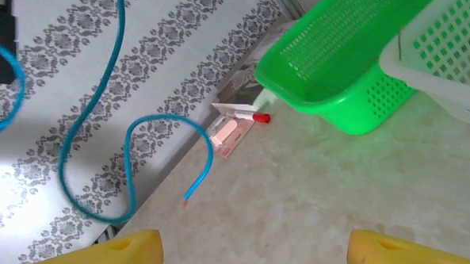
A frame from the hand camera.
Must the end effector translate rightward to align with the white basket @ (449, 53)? yes
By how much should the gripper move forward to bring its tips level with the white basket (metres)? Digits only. 0.264
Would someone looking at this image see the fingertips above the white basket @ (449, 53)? no
